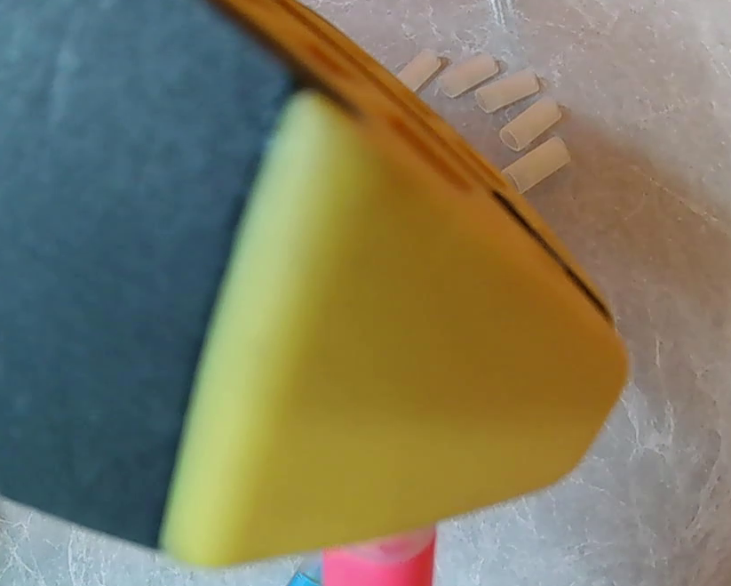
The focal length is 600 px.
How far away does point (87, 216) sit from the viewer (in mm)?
36

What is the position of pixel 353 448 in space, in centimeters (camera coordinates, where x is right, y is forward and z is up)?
(-0.1, 3.9, -1.0)

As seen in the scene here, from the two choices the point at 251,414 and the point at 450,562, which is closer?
the point at 251,414

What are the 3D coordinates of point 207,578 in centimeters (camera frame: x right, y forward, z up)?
(-7.1, 23.6, -12.5)

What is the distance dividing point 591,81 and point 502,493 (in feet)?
1.102

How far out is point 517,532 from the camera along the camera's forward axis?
0.695ft

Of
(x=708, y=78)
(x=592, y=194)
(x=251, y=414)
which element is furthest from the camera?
(x=708, y=78)

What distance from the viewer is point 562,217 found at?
280 mm

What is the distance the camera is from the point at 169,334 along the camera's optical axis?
1.43 inches

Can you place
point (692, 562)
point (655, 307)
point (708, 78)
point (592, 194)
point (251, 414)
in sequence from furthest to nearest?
point (708, 78)
point (592, 194)
point (655, 307)
point (692, 562)
point (251, 414)

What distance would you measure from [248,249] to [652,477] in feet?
0.726

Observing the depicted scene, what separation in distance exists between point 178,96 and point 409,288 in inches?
0.72

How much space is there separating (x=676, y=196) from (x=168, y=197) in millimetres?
290

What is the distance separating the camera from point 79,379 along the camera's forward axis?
0.039 meters

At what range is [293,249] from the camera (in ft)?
0.109

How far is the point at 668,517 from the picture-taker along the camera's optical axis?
0.643 feet

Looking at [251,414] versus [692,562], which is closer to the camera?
[251,414]

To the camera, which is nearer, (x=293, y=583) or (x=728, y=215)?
(x=293, y=583)

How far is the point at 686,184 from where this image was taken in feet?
0.883

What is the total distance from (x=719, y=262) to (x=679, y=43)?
178mm

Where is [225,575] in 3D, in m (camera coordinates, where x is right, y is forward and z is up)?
(-0.062, 0.234, -0.122)

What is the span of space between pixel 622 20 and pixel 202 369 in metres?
0.412

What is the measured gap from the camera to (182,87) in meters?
0.033
